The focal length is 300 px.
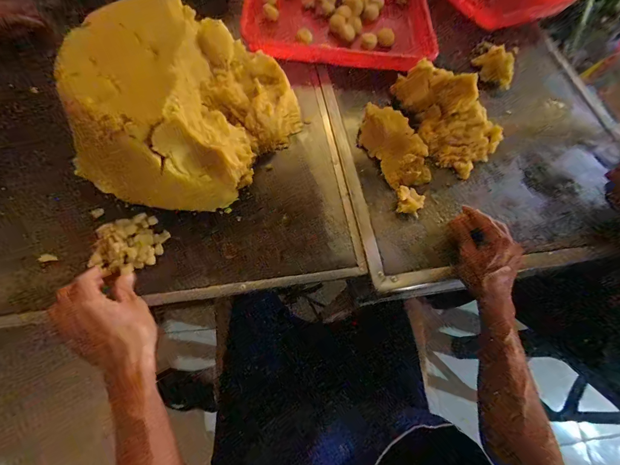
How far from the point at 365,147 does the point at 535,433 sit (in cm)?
48.2

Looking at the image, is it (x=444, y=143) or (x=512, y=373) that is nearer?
(x=512, y=373)

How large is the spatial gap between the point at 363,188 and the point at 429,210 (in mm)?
118

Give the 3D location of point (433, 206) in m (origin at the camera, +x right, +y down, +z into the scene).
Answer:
(0.214, -0.045, 0.510)

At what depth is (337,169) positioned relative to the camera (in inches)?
20.83

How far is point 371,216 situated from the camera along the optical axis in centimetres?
49.2

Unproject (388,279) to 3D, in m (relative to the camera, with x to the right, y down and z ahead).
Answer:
(0.122, 0.072, 0.457)

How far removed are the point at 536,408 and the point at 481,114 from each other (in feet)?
1.52

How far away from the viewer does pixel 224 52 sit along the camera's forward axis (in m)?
0.51

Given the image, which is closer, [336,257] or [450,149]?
[336,257]

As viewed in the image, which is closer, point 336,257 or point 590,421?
point 336,257

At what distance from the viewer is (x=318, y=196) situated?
510 millimetres

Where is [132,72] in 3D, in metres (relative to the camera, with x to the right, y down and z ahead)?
(-0.235, -0.211, 0.390)

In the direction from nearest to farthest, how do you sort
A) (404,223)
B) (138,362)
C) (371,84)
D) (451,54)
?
1. (138,362)
2. (404,223)
3. (371,84)
4. (451,54)

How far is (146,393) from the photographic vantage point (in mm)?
325

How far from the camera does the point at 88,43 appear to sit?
406 millimetres

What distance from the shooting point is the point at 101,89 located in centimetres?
37.4

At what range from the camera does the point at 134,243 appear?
43.1 centimetres

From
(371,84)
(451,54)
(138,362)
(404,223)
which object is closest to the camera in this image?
(138,362)

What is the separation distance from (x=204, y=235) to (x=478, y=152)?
20.17 inches

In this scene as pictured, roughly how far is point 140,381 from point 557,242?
650 millimetres

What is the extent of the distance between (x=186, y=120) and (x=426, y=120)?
40.5cm

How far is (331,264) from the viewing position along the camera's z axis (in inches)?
18.56
